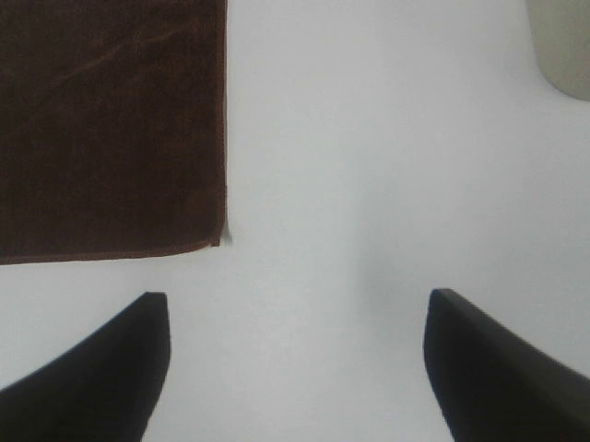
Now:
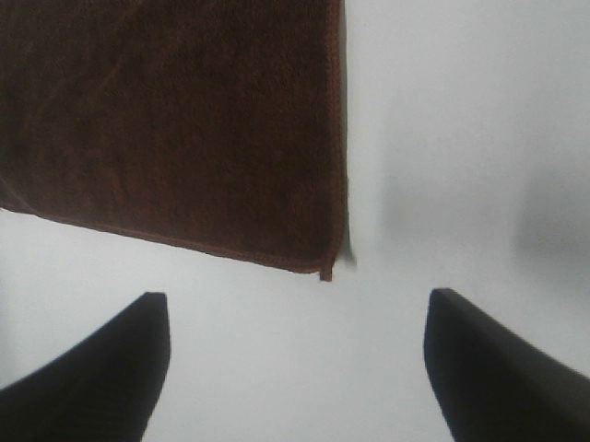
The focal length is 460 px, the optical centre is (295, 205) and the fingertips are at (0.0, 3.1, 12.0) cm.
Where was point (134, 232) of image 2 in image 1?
[21, 258]
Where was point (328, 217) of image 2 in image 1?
[214, 211]
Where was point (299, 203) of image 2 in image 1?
[192, 205]
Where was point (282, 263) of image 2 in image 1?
[176, 250]
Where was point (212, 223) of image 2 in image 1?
[111, 233]
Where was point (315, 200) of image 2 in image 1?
[205, 200]
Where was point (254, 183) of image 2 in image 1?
[154, 196]
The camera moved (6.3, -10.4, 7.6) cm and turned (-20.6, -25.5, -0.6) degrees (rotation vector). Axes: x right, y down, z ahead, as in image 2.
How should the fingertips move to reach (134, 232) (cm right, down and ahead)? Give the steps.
Same point in image 1: (21, 258)
Lens distortion: small
Without the rotation = (21, 258) rotated by (20.6, 25.5, 0.6) degrees = (251, 90)
Disparity in y = 90 − 232 = -142 px
Pixels from centre = 90 − 205 = -115 px
Depth = (focal length × move down − pixels from centre × move ahead) ÷ disparity = (460 × (-10.4) − (-115) × 7.6) ÷ (-142) = (-4784 − (-874)) ÷ (-142) = -3910 ÷ (-142) = 27.5 cm
Right of the camera = (x − centre x) × depth ÷ focal length = (134 − 295) × 27.5 ÷ 460 = -9.6 cm
Down from the camera = (y − centre y) × depth ÷ focal length = (232 − 205) × 27.5 ÷ 460 = 1.6 cm
Offset = (right, down, depth) − fingertips = (-9.6, 1.6, 27.5) − (0.0, 3.1, 12.0) = (-9.6, -1.5, 15.5) cm
Between the fingers? no
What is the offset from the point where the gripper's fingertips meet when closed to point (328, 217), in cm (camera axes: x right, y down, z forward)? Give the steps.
Same point in image 1: (214, 211)
Lens distortion: small
Without the rotation = (214, 211) rotated by (20.6, 25.5, 0.6) degrees = (428, 34)
Disparity in y = 34 − 217 = -183 px
Pixels from centre = 34 − 205 = -171 px
Depth = (focal length × move down − pixels from centre × move ahead) ÷ disparity = (460 × (-10.4) − (-171) × 7.6) ÷ (-183) = (-4784 − (-1299.6)) ÷ (-183) = -3484.4 ÷ (-183) = 19.0 cm
Right of the camera = (x − centre x) × depth ÷ focal length = (328 − 295) × 19.0 ÷ 460 = 1.4 cm
Down from the camera = (y − centre y) × depth ÷ focal length = (217 − 205) × 19.0 ÷ 460 = 0.5 cm
Offset = (right, down, depth) − fingertips = (1.4, 0.5, 19.0) − (0.0, 3.1, 12.0) = (1.4, -2.6, 7.0) cm
Between the fingers? no
